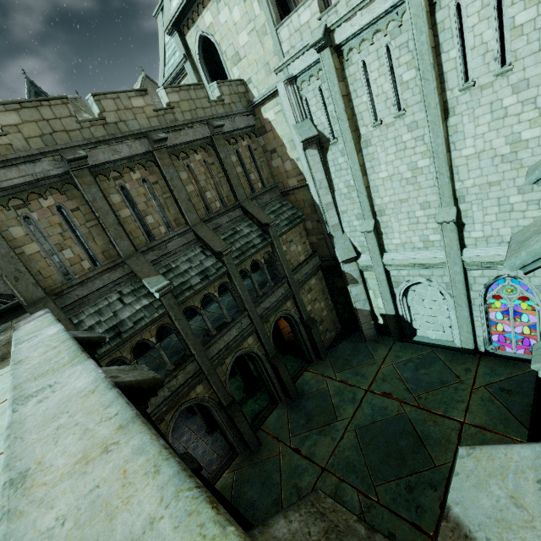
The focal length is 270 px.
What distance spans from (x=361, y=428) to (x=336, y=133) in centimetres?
1370

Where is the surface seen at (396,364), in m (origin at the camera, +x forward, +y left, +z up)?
(14.45, -6.71, -5.04)

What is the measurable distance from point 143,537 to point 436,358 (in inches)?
628

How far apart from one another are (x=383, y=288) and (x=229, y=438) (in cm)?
1082

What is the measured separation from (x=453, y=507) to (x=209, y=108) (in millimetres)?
15305

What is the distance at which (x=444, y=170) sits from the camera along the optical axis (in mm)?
10492

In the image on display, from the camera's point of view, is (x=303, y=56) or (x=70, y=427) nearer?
(x=70, y=427)

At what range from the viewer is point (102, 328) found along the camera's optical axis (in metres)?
9.35

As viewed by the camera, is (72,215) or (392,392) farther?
(392,392)

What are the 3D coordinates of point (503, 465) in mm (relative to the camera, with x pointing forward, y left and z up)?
(1341, -1154, -966)

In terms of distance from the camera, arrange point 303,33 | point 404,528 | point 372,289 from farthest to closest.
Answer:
point 372,289 → point 303,33 → point 404,528

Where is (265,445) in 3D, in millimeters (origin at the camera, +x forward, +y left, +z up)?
(13086, 225, -8445)

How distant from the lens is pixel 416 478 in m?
9.68

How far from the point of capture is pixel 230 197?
14195 mm

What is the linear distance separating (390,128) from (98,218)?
12194mm

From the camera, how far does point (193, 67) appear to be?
16.0 m

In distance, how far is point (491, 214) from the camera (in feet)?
34.2

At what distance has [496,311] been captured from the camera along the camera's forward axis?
12180 mm

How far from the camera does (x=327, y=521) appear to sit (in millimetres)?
1461

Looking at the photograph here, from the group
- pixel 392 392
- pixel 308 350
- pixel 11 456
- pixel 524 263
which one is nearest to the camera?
pixel 11 456

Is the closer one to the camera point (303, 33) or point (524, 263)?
point (524, 263)

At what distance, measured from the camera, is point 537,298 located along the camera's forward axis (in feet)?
35.4

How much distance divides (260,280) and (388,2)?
1453cm
